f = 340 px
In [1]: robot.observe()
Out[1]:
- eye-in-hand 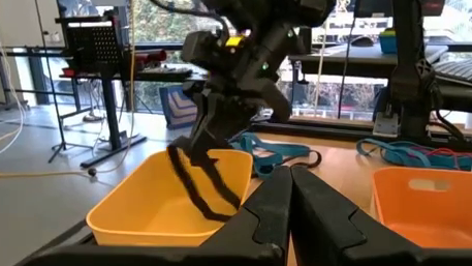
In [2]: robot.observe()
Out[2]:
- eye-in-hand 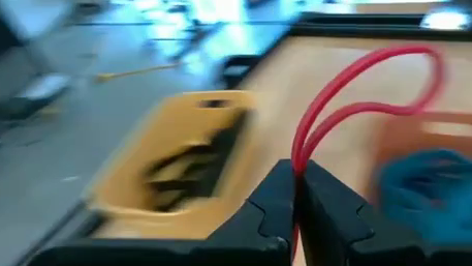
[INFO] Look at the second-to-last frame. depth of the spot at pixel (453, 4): 9ft.
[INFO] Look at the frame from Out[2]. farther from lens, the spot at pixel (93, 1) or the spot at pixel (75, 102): The spot at pixel (93, 1).
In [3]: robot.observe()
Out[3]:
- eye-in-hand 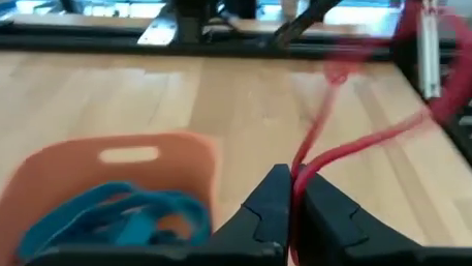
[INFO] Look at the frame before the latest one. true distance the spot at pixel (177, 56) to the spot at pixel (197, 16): 2ft.
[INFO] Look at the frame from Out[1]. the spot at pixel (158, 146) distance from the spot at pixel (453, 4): 10ft.
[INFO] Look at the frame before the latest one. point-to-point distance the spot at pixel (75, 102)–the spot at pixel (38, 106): 1ft.
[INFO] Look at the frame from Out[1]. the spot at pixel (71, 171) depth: 8ft.
